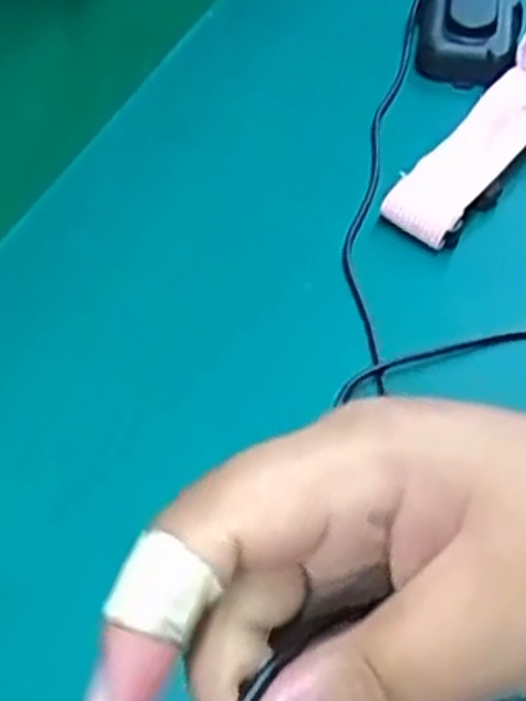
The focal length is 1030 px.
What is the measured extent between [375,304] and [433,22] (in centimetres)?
15.3

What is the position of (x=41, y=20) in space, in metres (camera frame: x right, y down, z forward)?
(-0.218, -0.325, 0.997)

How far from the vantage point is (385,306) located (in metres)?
0.465

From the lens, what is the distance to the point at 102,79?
3.455 feet

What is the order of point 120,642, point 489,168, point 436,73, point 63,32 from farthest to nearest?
point 63,32 → point 436,73 → point 489,168 → point 120,642

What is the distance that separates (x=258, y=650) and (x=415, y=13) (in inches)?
16.14

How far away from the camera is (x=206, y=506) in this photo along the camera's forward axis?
0.647ft

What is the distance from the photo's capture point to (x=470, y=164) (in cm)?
43.6

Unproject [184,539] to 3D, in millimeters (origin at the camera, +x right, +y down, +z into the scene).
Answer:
(-14, 34, 193)

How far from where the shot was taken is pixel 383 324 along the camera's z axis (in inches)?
18.55

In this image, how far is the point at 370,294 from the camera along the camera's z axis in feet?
1.522

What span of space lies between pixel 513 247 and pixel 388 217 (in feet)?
0.219

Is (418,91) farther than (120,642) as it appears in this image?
Yes

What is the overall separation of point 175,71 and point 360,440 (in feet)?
1.371

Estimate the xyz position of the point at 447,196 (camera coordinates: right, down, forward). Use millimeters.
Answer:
(79, -66, 433)

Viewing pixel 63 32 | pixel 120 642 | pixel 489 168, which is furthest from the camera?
pixel 63 32

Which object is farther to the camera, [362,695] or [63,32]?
[63,32]

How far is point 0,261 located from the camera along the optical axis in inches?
25.72

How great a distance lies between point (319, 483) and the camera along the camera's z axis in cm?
20.1

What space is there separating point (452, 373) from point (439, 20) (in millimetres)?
199

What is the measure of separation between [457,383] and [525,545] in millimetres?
203

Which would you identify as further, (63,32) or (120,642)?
(63,32)

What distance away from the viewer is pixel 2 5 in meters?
0.986
